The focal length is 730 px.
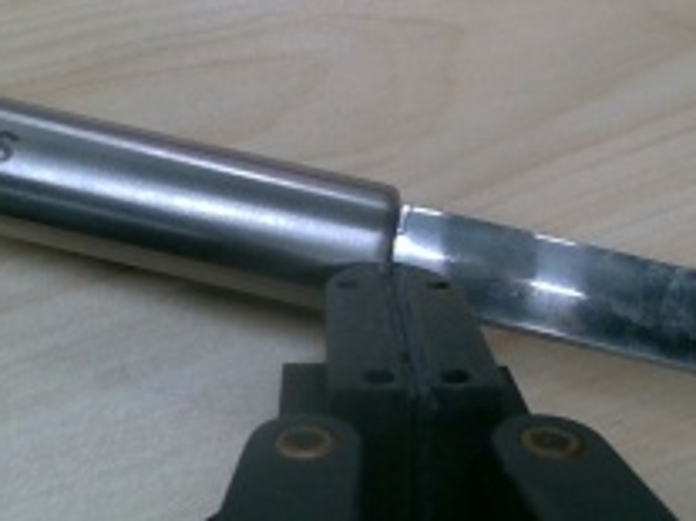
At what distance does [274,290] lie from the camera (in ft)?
0.380

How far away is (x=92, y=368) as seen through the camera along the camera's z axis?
11.4cm

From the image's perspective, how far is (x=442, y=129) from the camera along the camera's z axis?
14.2cm

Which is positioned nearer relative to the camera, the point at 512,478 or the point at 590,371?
the point at 512,478

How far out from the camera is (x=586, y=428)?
0.073 meters

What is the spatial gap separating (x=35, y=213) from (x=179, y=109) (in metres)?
0.036

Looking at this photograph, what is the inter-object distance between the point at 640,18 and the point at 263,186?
0.321ft

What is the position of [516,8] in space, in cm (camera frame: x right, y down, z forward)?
(3.5, -5.3, 15.7)

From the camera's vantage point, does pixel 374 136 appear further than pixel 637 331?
Yes

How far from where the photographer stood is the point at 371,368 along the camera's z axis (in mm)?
77

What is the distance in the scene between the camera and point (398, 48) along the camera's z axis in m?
0.148

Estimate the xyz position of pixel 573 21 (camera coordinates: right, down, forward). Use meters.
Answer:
(0.047, -0.050, 0.157)

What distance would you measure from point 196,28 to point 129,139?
0.038 m

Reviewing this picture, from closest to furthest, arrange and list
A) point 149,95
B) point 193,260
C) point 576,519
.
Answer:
point 576,519 < point 193,260 < point 149,95

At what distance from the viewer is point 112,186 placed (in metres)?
0.111

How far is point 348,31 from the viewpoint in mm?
148

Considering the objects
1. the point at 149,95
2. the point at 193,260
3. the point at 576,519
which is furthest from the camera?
the point at 149,95

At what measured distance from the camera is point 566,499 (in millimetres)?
62

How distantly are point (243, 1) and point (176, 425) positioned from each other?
85 mm

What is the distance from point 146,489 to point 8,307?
37 millimetres

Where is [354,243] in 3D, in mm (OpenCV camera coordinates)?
(1, -2, 110)

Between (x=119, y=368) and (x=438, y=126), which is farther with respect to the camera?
(x=438, y=126)

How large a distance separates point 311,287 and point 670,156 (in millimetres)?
81
